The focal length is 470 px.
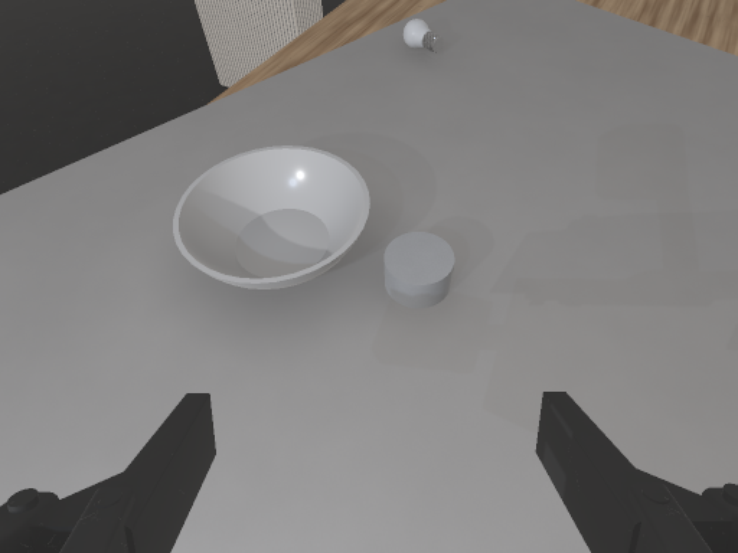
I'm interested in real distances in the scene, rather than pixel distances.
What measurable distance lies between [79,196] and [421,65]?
291mm

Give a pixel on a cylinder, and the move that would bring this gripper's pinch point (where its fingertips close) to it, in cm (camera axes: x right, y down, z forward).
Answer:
(418, 270), offset (2.4, -4.3, 11.6)

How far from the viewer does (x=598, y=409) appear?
0.215 meters

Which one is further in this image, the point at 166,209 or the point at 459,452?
the point at 166,209

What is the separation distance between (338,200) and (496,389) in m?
0.143

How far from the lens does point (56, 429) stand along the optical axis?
0.220 metres

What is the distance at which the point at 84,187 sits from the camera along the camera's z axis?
0.327 m

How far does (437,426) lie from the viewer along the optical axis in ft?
0.699

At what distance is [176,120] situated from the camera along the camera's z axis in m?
0.374

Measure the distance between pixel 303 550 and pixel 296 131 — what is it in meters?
0.281

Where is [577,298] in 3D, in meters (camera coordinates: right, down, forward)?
(0.112, 0.012, 0.253)

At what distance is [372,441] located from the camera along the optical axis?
0.210 meters

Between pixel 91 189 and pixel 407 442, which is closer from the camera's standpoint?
pixel 407 442

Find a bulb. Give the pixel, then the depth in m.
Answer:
(421,36), 0.411 m

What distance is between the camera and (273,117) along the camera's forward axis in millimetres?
371

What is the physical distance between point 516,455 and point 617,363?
72 mm

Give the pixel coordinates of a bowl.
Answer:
(271, 216)

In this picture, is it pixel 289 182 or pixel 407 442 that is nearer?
pixel 407 442

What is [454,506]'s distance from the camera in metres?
0.192

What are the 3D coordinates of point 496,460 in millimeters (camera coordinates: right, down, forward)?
(55, 80, 203)
